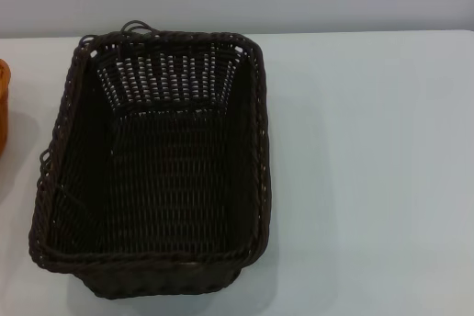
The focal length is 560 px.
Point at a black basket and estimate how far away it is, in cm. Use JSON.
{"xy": [157, 166], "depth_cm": 61.1}
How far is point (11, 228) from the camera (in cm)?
57.5
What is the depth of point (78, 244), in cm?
50.9
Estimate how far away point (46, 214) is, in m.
0.46
